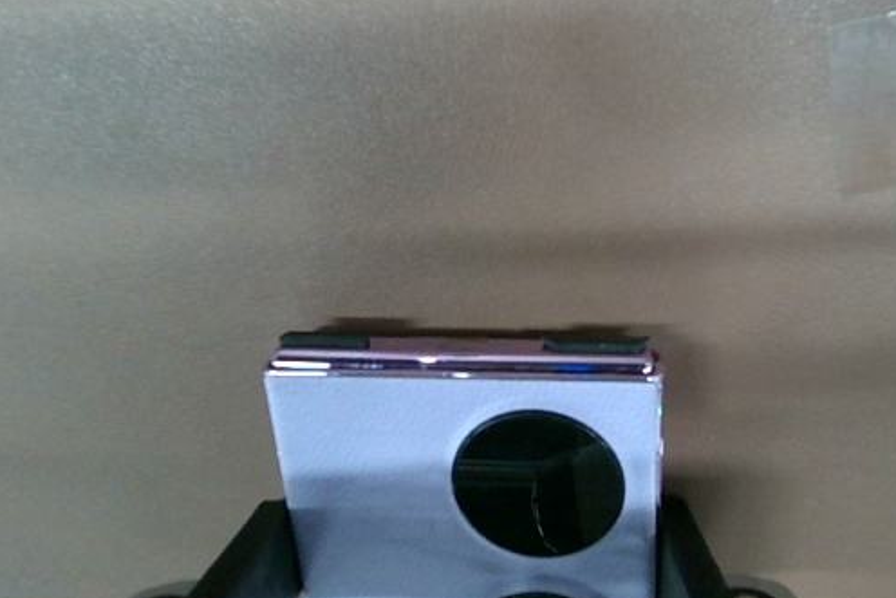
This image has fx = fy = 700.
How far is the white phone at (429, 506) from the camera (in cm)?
13.7
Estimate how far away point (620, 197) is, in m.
0.126
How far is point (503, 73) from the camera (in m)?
0.121
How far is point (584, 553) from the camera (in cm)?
13.5
